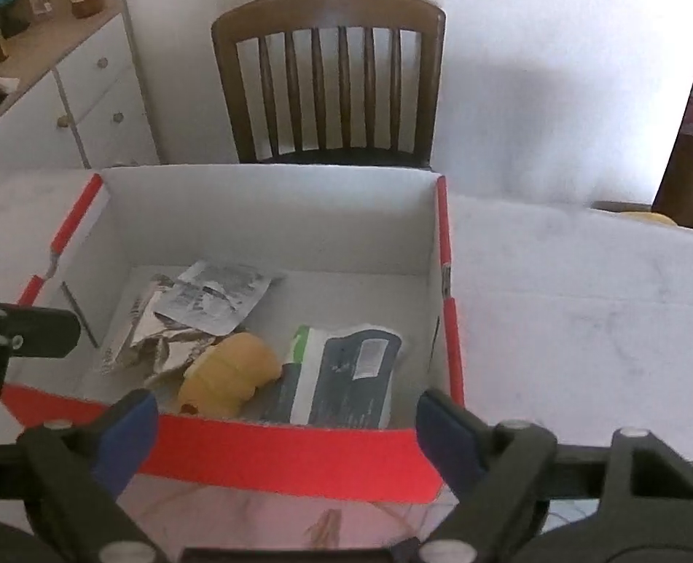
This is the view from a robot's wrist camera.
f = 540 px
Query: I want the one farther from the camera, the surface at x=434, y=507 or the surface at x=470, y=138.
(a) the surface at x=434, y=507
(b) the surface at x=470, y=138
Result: b
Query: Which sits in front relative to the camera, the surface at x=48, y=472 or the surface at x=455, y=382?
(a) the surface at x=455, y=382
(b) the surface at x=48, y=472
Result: b
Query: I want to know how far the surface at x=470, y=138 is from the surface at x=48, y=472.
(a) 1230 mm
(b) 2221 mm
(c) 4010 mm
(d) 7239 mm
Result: a
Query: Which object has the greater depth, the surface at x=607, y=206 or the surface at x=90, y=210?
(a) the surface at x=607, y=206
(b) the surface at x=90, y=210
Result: a
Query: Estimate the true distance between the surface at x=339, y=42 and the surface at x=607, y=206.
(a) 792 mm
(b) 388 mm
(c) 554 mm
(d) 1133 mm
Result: a
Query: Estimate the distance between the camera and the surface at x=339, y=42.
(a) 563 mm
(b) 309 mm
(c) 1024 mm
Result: c
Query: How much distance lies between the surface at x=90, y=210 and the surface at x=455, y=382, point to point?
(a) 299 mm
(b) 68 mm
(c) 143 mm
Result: a
